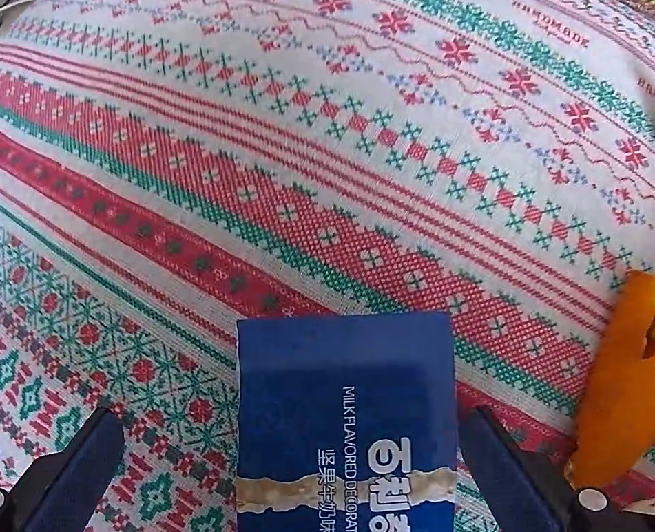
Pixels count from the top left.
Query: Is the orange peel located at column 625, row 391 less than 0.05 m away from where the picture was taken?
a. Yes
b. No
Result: b
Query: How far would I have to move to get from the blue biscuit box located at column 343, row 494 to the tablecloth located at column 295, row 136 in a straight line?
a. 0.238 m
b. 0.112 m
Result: b
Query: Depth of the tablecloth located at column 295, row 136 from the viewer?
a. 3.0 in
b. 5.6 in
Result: b
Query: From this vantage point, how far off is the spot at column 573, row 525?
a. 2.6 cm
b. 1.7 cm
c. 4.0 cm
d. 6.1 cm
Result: d
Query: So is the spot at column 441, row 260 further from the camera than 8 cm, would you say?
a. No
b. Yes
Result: b
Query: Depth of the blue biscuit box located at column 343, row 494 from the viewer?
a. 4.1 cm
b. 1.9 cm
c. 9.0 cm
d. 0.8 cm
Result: c
